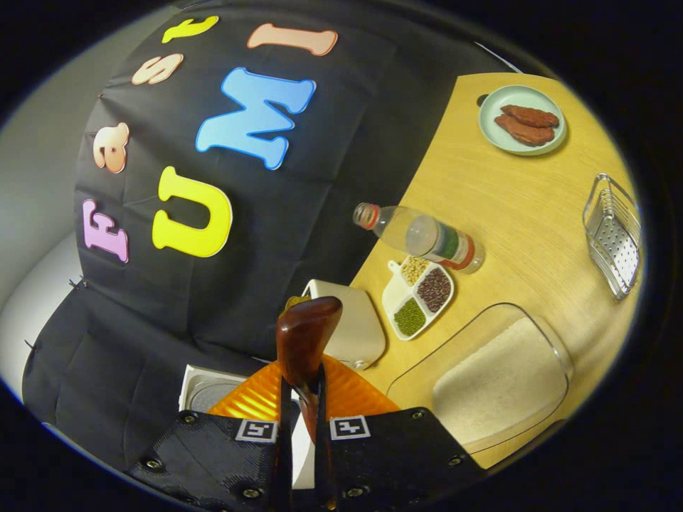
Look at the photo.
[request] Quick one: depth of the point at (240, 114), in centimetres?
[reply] It's 51.8cm away.
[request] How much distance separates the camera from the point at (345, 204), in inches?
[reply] Somewhere near 28.0in.
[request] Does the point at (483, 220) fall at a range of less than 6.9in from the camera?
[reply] Nope.
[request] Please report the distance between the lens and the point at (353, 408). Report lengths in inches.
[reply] It's roughly 3.2in from the lens.
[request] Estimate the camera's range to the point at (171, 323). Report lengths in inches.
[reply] Somewhere near 31.2in.
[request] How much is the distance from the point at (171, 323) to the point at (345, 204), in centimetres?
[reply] It comes to 95.4cm.
